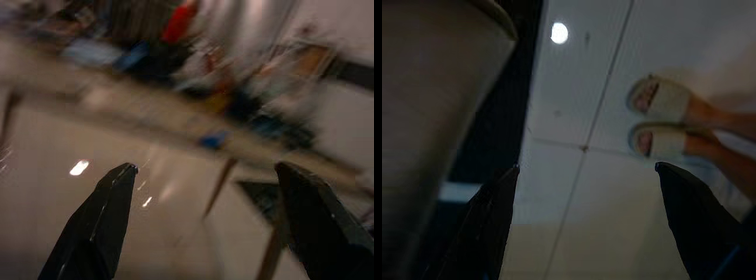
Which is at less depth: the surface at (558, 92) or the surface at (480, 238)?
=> the surface at (480, 238)
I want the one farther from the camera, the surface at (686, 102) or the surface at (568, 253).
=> the surface at (568, 253)
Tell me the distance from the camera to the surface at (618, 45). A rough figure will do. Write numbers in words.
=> twenty-four inches
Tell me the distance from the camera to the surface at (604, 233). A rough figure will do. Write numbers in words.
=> thirty-four inches
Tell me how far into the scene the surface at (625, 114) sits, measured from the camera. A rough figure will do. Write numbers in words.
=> twenty-eight inches
